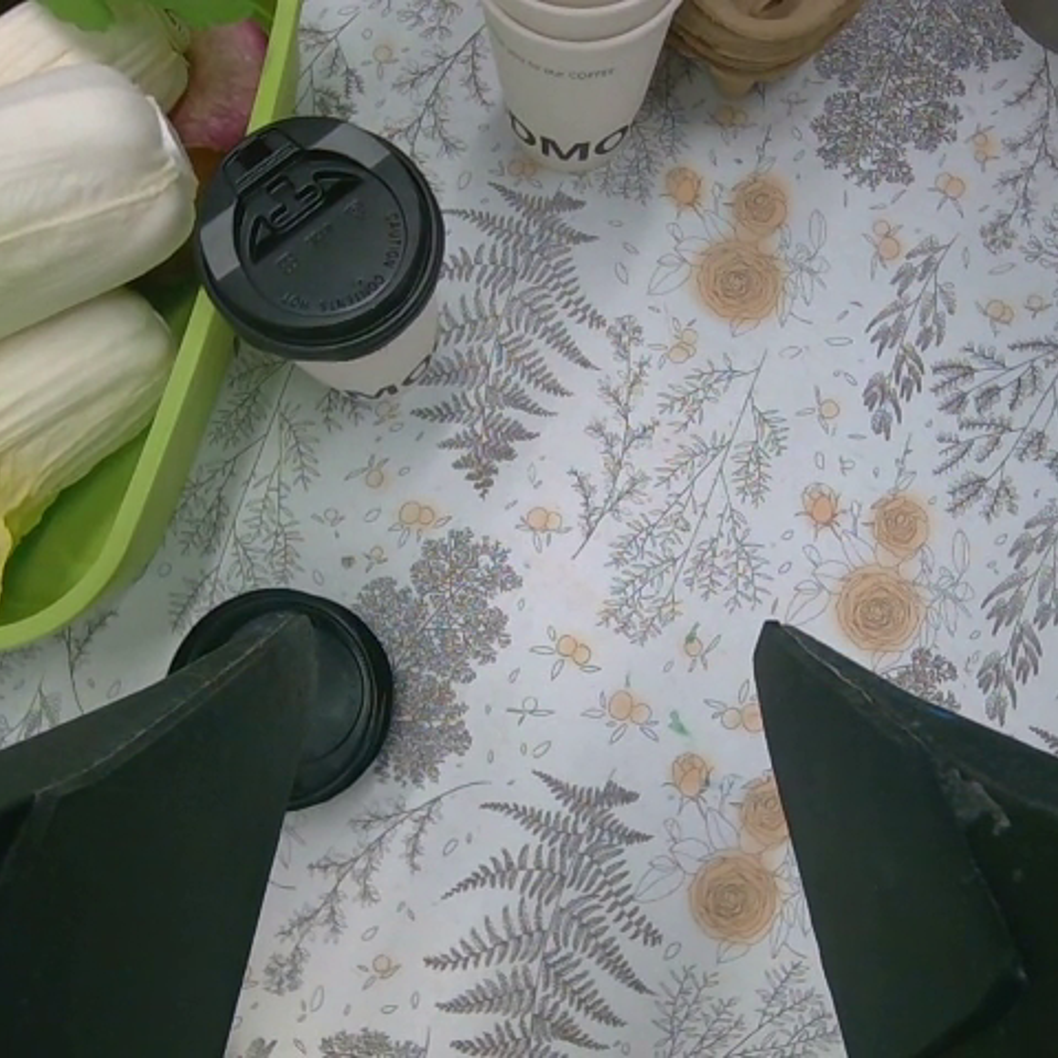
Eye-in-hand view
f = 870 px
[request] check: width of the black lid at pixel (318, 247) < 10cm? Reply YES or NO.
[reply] YES
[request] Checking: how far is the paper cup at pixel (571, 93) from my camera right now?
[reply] 35.9cm
